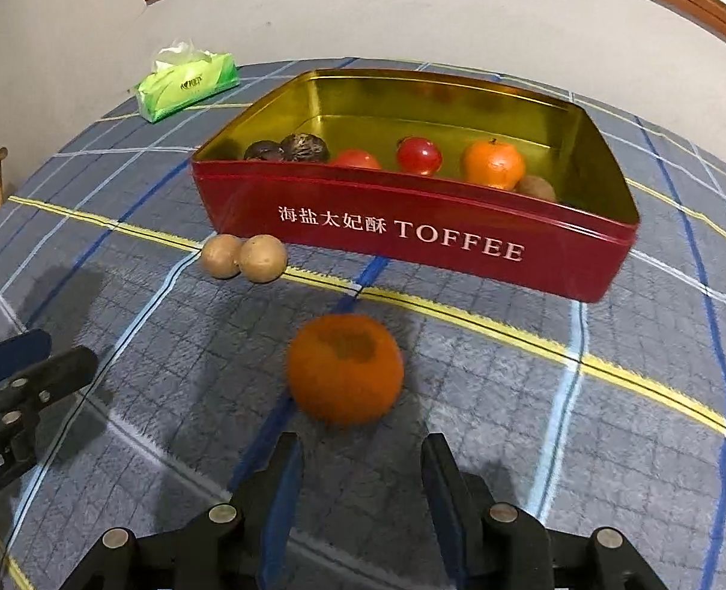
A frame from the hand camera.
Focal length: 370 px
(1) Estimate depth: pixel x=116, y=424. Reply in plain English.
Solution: I'd say 13.6 cm.
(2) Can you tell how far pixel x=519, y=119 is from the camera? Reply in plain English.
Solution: 26.6 cm.
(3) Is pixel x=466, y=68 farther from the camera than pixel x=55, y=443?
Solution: yes
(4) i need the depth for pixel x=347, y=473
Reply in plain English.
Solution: About 12.1 cm from the camera.
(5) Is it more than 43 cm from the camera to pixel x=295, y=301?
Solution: no
